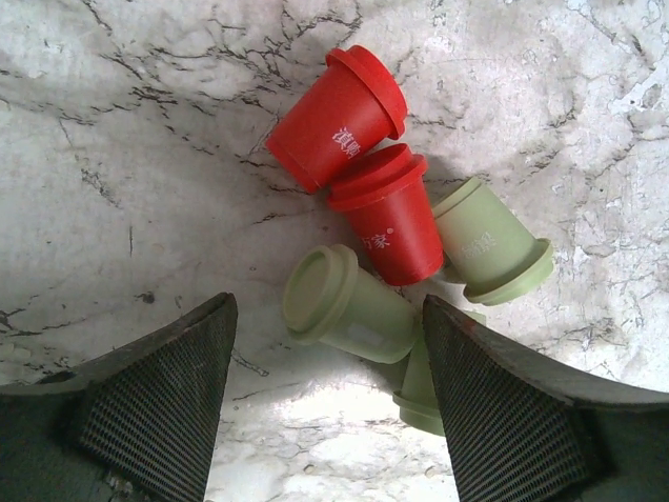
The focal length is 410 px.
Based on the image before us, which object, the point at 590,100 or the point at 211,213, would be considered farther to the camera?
the point at 590,100

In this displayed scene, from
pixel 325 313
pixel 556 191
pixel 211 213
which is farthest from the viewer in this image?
pixel 556 191

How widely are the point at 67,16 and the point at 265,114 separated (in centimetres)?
7.1

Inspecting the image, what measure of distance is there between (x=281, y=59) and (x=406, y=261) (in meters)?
0.087

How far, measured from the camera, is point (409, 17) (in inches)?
6.34

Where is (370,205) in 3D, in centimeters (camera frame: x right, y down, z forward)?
(1.2, -1.5, 13.4)

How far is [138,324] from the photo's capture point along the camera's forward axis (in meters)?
0.146

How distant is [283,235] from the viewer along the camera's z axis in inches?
6.13

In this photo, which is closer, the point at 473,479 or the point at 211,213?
the point at 473,479

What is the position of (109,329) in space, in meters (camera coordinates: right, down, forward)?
(-0.080, 0.028, 0.144)

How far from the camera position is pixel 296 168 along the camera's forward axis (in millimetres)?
132

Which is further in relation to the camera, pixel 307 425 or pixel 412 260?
pixel 307 425

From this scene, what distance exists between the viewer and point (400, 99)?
12.9 centimetres

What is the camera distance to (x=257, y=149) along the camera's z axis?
15.2 cm

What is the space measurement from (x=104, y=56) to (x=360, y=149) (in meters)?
0.093

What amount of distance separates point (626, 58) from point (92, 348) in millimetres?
251

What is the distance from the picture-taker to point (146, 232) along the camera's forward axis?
14.5 cm

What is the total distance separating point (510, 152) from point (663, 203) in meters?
0.086

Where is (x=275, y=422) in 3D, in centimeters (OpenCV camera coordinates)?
(-2.3, 6.7, 16.0)

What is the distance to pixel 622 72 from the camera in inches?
7.25

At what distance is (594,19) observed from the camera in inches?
7.06

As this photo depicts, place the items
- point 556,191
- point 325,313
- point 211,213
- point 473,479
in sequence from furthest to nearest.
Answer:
1. point 556,191
2. point 211,213
3. point 325,313
4. point 473,479

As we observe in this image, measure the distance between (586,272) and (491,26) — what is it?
11.5 cm
